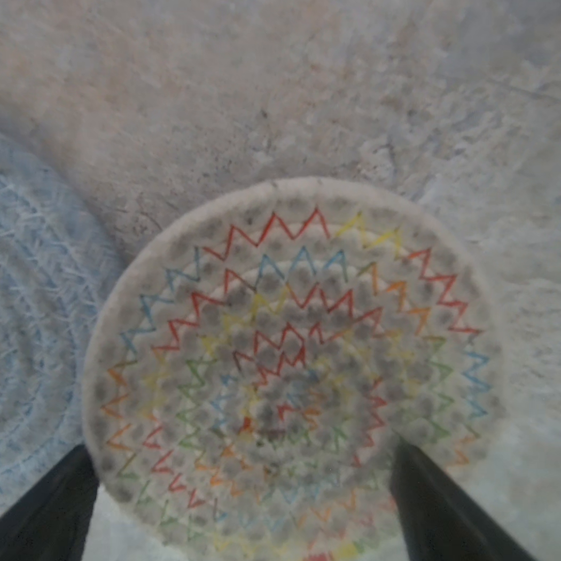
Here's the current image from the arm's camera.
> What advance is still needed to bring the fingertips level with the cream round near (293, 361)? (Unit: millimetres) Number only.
8
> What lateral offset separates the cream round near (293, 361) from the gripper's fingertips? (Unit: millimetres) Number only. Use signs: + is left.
-13
